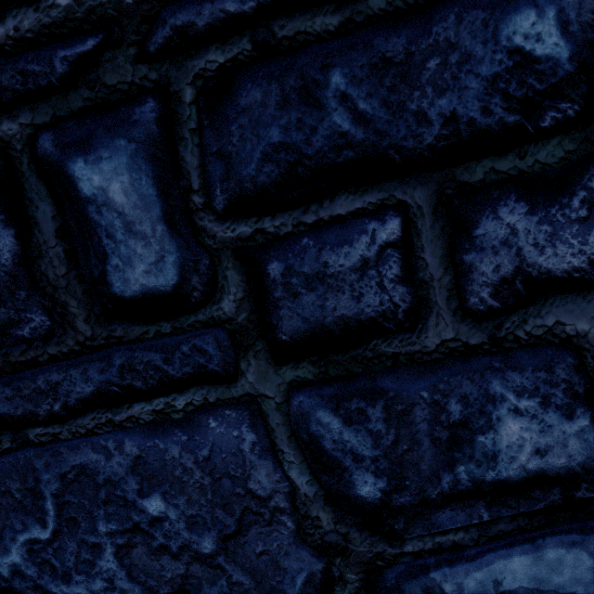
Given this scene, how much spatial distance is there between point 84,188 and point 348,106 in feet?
2.40

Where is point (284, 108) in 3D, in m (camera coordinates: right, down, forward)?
(-0.03, -0.49, 0.77)

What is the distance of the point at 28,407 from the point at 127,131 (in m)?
0.82

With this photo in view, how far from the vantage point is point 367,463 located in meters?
0.86

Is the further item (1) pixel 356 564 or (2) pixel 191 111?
(1) pixel 356 564

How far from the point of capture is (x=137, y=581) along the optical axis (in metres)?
0.90

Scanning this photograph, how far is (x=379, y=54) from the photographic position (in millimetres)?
759

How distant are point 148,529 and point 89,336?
0.60 meters

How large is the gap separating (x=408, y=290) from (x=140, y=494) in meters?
0.97

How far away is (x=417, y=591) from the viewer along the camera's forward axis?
2.92ft

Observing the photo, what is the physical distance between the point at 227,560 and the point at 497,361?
0.98m

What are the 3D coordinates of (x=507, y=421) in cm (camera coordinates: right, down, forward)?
(60, 35, 84)

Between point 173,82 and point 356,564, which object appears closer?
point 173,82

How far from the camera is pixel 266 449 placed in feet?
2.81

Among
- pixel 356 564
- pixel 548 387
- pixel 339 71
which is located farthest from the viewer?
pixel 356 564

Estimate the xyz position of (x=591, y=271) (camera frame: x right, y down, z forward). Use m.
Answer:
(0.80, -0.07, 0.80)

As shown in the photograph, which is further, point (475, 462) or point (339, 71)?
point (475, 462)

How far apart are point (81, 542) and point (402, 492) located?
3.17 feet

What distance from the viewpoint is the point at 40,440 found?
2.82 ft

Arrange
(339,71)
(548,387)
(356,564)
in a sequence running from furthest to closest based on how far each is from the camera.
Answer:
(356,564) → (548,387) → (339,71)

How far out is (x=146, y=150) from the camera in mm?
786

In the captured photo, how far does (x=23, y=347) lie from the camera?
2.74ft

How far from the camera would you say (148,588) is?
898mm
